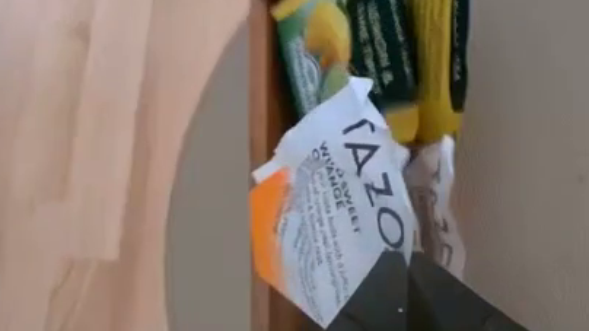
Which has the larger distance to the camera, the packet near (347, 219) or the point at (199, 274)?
The point at (199, 274)

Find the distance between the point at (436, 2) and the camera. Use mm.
146 mm

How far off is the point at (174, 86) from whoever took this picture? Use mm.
284 mm

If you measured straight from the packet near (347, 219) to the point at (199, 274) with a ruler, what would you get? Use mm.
148 mm

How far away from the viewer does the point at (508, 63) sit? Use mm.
205 mm

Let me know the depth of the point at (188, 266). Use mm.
253 mm

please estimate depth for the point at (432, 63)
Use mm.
148 mm

